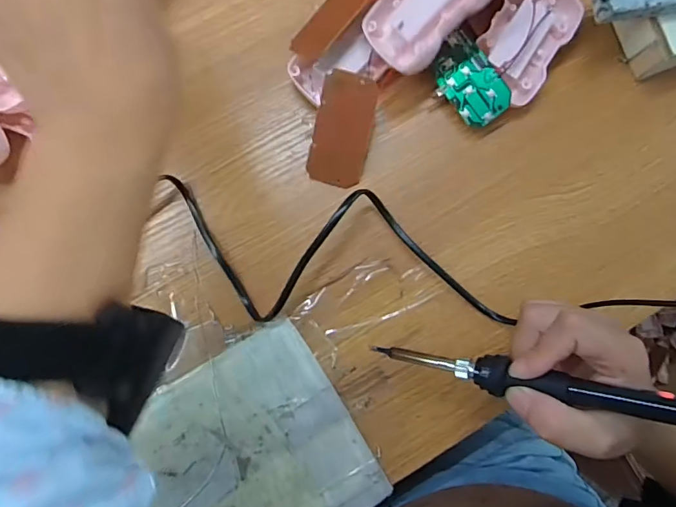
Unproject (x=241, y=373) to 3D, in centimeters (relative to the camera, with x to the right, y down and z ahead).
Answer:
(-6.3, 8.0, 32.7)

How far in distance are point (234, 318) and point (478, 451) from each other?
0.897 ft

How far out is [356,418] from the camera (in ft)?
1.083

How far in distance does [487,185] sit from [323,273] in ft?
0.449

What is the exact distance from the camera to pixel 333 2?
0.335 m

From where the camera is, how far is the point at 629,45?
336mm

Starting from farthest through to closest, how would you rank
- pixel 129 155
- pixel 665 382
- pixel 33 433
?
pixel 665 382 > pixel 129 155 > pixel 33 433

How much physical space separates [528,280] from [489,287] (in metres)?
0.030

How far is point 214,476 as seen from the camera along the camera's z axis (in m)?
0.326

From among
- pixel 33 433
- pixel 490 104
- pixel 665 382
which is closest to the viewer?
pixel 33 433

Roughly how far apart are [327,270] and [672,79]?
0.297 m

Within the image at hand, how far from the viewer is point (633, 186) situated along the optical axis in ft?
1.112

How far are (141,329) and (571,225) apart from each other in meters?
0.289

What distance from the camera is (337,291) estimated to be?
336 mm

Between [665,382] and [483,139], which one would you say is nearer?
[483,139]

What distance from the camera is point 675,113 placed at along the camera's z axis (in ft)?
1.108

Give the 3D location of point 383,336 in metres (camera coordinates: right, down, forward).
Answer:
(0.033, 0.058, 0.335)

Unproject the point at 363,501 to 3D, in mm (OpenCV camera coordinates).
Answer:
(18, 167, 322)

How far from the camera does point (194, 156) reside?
0.341 meters

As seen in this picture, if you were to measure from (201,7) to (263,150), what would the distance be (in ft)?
0.355

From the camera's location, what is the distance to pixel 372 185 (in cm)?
34.0

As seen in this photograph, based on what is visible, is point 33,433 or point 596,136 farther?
point 596,136

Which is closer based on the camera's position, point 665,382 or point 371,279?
point 371,279
